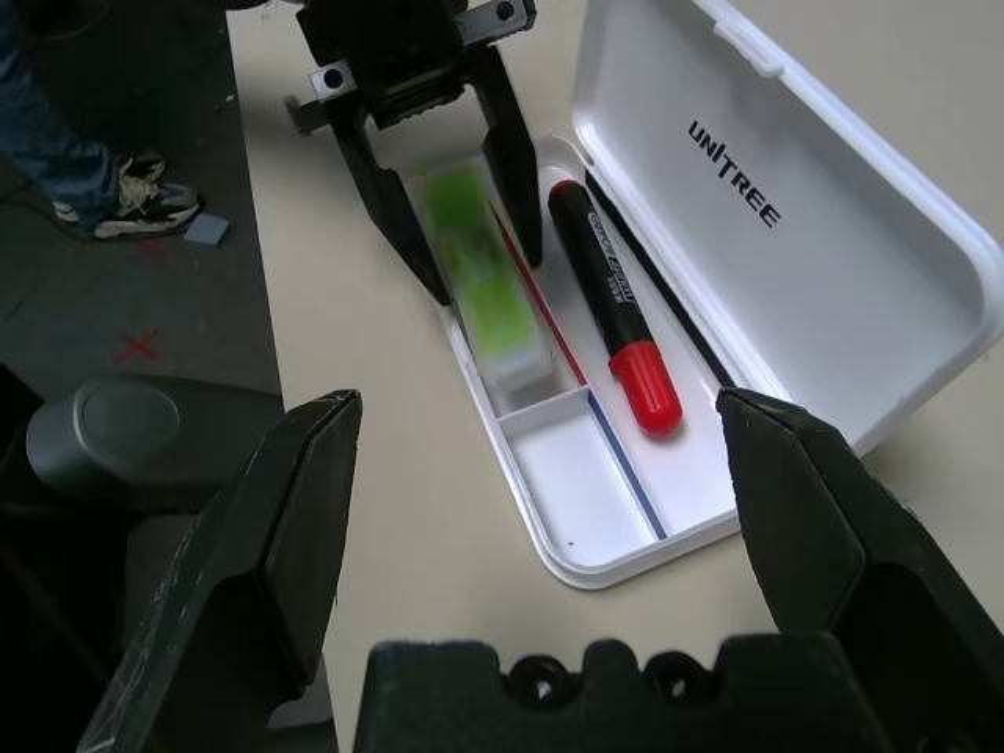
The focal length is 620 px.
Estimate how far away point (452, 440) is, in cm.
22.8
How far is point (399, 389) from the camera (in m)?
0.241
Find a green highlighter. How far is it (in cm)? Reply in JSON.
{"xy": [479, 275], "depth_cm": 23.5}
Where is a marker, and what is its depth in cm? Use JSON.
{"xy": [604, 275], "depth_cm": 24.1}
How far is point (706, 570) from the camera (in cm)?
19.6
